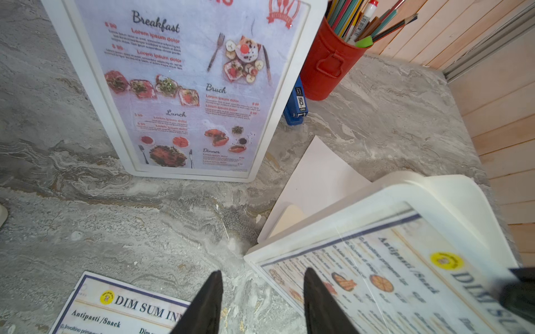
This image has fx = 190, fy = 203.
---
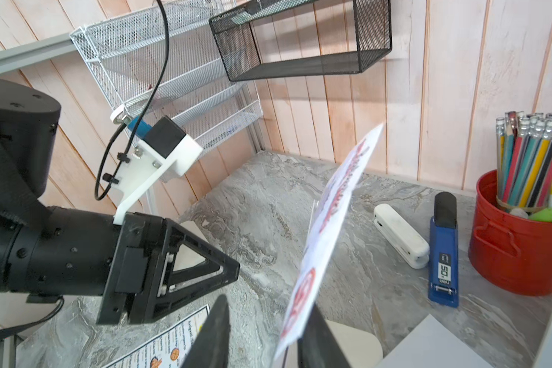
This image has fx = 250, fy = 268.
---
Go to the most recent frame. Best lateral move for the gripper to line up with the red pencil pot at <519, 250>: right.
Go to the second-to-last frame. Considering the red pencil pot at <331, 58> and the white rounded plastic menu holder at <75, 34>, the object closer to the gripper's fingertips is the white rounded plastic menu holder.
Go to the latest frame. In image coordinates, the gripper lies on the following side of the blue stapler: left.
